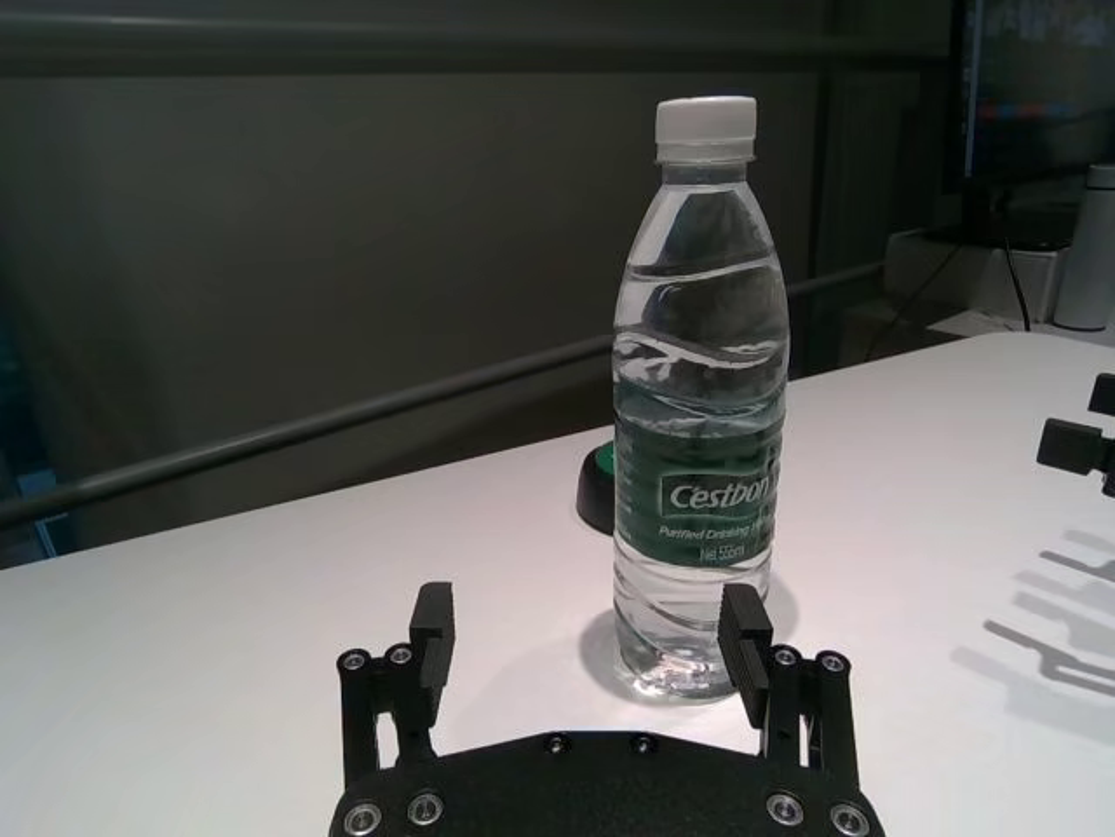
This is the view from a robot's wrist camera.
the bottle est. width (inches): 2.4
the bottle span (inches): 8.9
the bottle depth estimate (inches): 9.2
